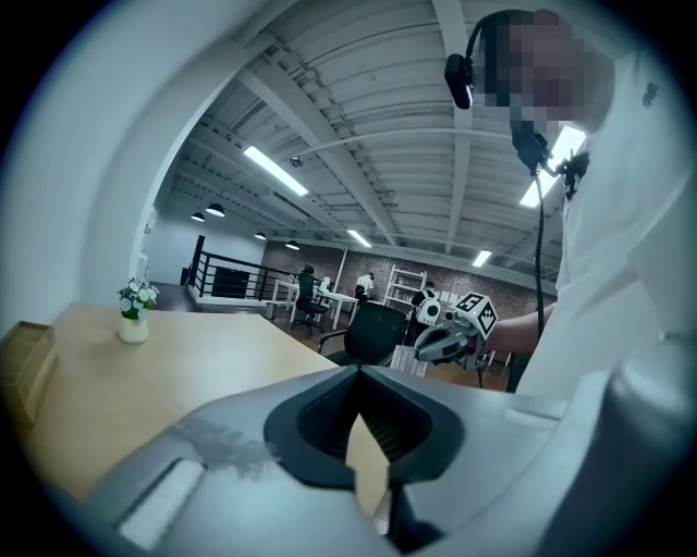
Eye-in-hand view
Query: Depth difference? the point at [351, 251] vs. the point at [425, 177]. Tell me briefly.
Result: That's about 9.3 ft.
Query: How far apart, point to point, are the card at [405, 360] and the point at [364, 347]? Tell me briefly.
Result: 4.1 ft
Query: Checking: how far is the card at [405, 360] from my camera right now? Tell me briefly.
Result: The camera is 1.0 ft from the card at [405, 360].
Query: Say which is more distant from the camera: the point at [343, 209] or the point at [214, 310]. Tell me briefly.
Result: I'd go with the point at [343, 209].
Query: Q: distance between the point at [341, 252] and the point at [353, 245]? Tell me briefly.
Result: They're about 1.5 ft apart.
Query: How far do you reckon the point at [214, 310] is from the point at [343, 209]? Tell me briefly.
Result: Roughly 12.1 ft in a straight line.
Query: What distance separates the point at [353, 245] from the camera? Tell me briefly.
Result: Looks like 16.8 ft.
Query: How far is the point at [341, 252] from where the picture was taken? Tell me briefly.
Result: I'd estimate 16.7 ft.
